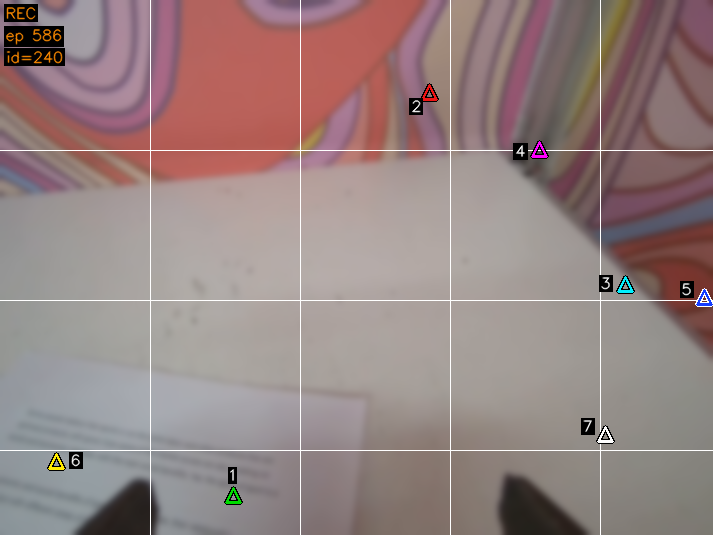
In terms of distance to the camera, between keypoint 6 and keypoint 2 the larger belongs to keypoint 2.
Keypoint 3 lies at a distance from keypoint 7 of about 120 millimetres.
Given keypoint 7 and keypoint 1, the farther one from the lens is keypoint 7.
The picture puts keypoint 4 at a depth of 446 millimetres.
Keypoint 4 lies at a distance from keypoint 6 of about 497 millimetres.
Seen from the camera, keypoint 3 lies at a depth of 271 millimetres.
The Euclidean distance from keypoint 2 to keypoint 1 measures 387 millimetres.
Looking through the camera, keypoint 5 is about 302 millimetres away.
